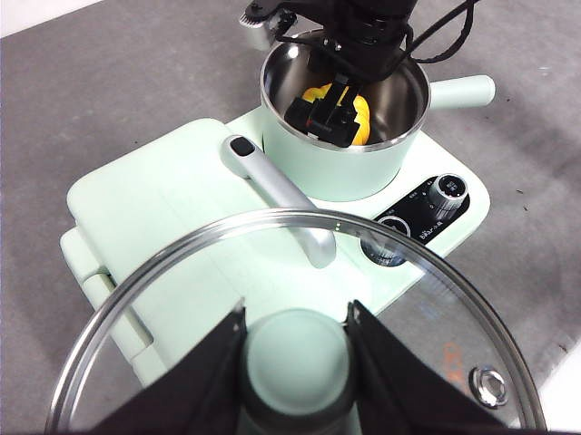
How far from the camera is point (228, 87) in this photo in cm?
56.7

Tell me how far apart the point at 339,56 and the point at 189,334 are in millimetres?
254

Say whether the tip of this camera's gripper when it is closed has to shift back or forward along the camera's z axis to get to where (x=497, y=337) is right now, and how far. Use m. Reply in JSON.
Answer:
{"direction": "forward", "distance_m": 0.026}

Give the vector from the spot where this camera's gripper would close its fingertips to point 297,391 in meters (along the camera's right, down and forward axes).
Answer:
(-0.001, 0.010, -0.028)

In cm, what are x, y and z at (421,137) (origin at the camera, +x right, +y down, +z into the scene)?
(14.0, -9.2, 46.7)

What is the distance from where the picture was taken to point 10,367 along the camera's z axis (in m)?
0.37

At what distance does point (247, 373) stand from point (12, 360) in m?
0.38

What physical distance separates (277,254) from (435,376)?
10.65 inches

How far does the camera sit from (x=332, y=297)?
336mm

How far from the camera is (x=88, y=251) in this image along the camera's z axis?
0.35 m

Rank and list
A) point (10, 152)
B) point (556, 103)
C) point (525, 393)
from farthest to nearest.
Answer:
point (556, 103) > point (10, 152) > point (525, 393)

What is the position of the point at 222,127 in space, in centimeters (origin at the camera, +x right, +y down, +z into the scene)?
(-7.5, -9.2, 41.5)

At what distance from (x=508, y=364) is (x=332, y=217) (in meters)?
0.08

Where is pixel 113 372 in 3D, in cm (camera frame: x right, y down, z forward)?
(-16.2, 13.8, 36.7)

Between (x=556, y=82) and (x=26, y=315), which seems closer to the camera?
(x=26, y=315)

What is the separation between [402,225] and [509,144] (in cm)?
26.2

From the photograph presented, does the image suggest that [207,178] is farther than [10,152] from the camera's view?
No

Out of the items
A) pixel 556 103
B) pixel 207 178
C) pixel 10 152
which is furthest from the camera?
pixel 556 103

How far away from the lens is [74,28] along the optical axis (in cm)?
60.9

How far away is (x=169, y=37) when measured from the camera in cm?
61.2

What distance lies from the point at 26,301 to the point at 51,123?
233 millimetres

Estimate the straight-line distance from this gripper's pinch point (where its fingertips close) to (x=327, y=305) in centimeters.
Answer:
21.3

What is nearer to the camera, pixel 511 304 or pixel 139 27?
pixel 511 304

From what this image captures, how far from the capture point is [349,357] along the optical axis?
10.2 centimetres

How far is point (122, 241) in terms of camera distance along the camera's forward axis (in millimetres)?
344

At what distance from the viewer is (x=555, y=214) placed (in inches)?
19.30

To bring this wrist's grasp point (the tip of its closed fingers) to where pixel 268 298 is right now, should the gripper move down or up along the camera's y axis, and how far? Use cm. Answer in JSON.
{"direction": "down", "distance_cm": 3.5}
